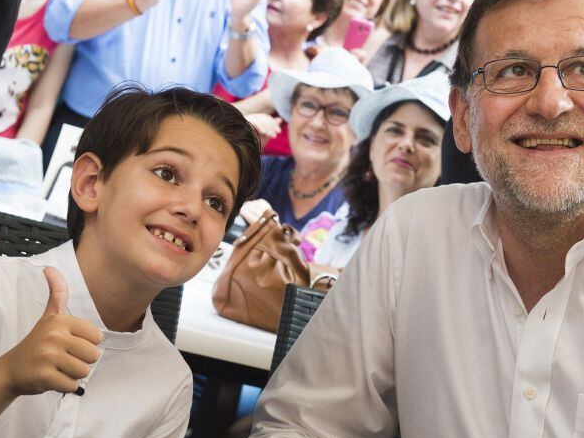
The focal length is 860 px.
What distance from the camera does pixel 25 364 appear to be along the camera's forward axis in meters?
0.96

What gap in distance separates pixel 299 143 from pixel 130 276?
6.78 feet

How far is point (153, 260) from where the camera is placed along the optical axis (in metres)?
1.29

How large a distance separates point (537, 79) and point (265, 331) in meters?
1.20

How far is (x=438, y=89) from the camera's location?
10.8ft

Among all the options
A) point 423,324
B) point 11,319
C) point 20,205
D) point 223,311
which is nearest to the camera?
point 11,319

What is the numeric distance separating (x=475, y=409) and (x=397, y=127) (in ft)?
6.86

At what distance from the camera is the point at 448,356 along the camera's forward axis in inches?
54.7

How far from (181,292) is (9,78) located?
1.76 m

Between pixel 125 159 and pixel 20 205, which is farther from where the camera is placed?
pixel 20 205

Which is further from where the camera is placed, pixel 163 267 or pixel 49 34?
pixel 49 34

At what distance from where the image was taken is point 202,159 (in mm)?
1399

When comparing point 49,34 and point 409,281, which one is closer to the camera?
point 409,281

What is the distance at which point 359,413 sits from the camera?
1.47m

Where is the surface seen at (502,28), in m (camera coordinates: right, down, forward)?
(0.36, -0.33, 1.46)

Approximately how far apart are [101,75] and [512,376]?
7.44ft

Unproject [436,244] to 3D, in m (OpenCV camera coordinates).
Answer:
(0.25, 0.04, 1.50)

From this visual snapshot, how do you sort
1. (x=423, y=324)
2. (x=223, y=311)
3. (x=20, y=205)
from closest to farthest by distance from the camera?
(x=423, y=324)
(x=223, y=311)
(x=20, y=205)

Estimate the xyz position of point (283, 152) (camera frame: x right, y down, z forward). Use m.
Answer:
(-0.03, -0.26, 3.33)

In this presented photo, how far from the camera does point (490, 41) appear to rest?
58.3 inches

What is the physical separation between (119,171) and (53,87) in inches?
74.3

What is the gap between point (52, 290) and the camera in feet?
3.45

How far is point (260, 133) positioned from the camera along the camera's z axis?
3.24m
